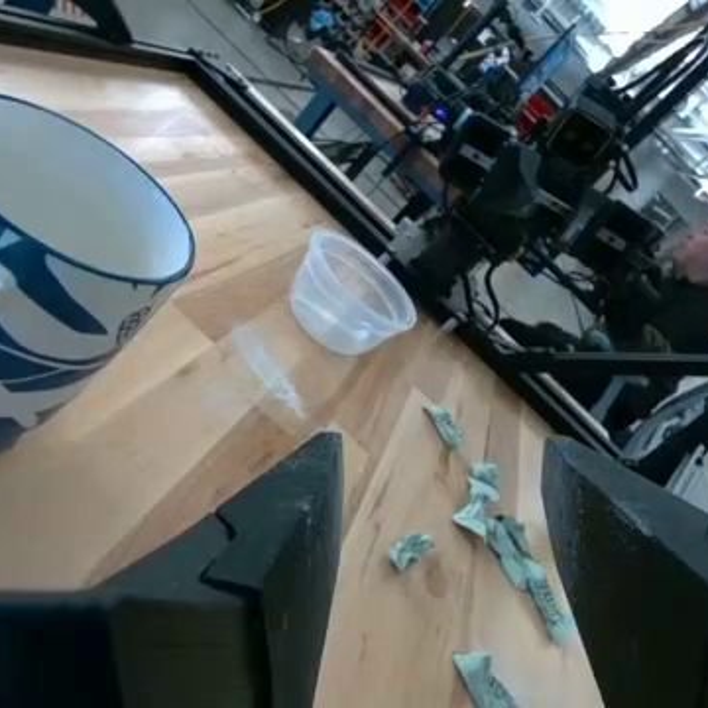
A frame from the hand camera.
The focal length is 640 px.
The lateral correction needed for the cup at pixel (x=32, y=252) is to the left.
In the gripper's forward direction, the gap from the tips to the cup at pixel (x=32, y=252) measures 0.076 meters.
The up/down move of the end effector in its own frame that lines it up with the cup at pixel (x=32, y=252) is 0.024 meters up.
